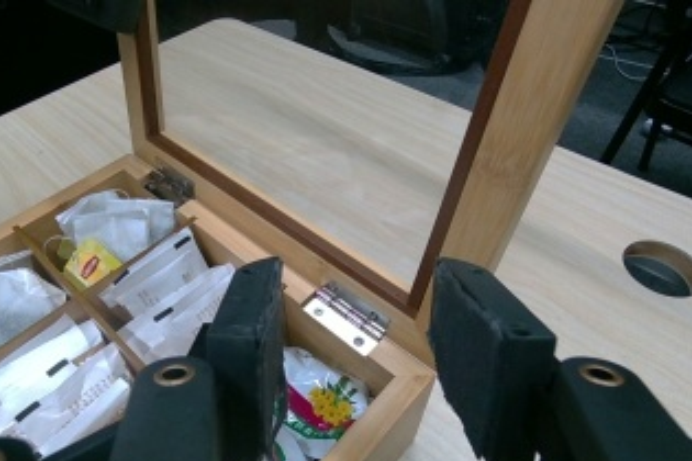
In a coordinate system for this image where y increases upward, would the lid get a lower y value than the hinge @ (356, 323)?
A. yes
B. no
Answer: B
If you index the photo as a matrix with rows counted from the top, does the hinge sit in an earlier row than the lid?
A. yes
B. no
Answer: B
